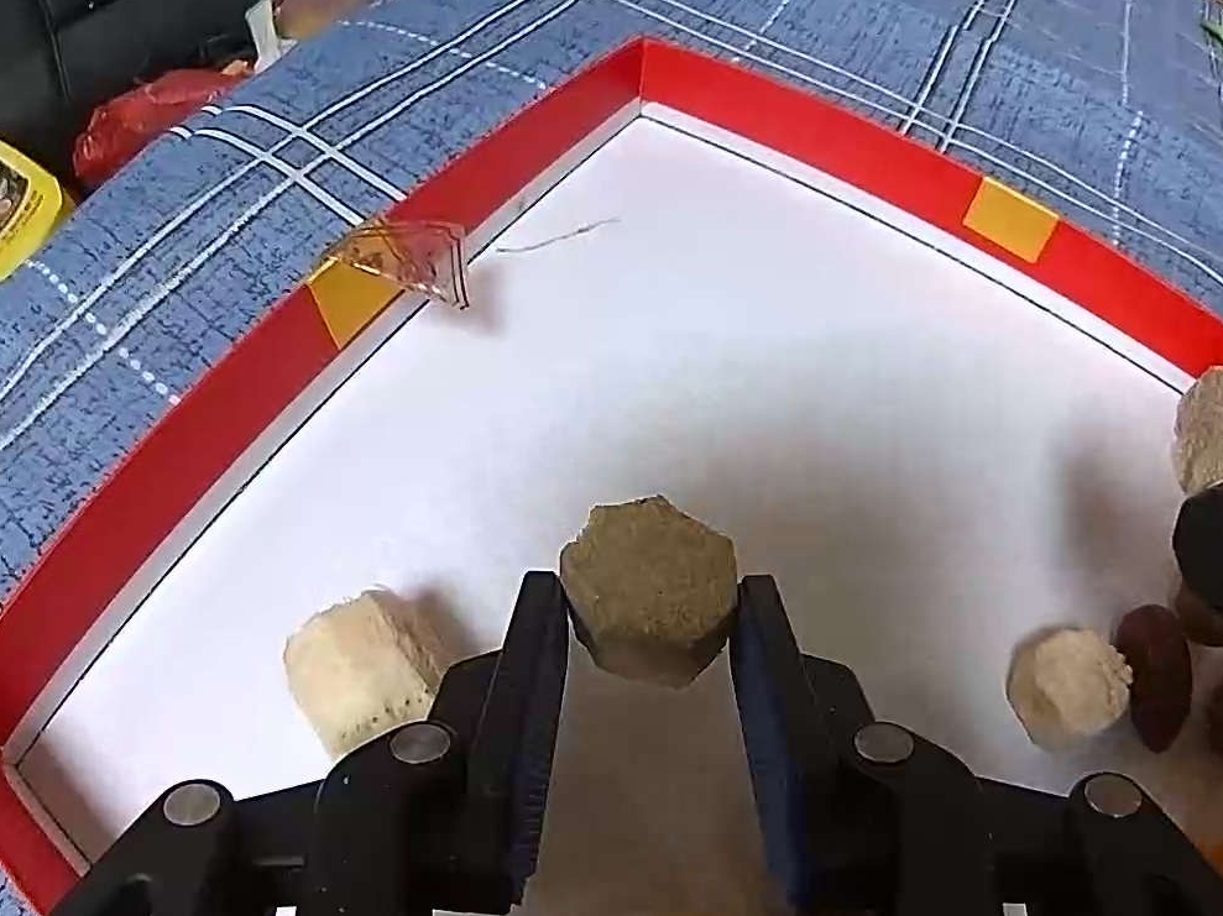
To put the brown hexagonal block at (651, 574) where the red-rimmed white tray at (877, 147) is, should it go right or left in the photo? right
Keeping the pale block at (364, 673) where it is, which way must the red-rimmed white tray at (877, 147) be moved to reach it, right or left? left
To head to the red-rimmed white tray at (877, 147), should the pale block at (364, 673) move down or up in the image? up
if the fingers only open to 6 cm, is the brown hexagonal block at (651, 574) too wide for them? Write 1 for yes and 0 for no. 0
